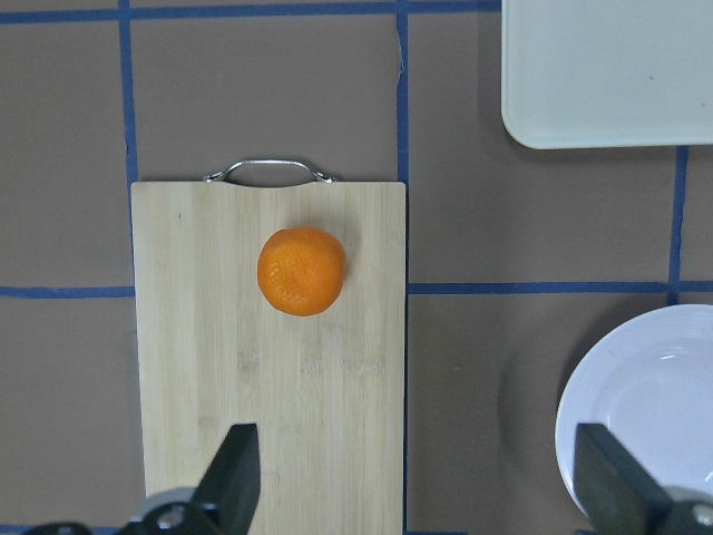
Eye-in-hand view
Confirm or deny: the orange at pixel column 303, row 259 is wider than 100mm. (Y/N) N
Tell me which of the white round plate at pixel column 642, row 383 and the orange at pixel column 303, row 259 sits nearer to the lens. The orange is closest.
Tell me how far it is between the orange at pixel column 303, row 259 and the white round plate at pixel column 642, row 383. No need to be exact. Somewhere around 13in.
